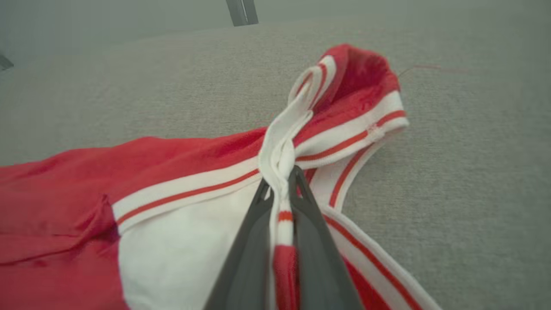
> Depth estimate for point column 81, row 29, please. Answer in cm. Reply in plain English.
59 centimeters from the camera.
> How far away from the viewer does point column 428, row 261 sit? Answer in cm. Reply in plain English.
That's 10 centimeters.
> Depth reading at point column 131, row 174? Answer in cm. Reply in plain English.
Roughly 15 centimeters.
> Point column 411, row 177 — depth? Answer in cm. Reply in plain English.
I'd say 13 centimeters.
